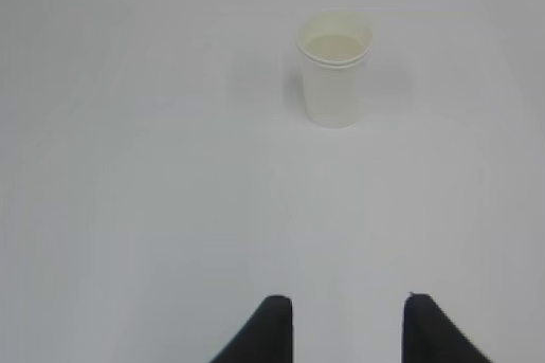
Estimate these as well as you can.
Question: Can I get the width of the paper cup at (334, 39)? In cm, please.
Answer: 4.9 cm

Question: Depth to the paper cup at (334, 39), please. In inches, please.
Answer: 18.0 in

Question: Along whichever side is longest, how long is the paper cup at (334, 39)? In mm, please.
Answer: 101 mm

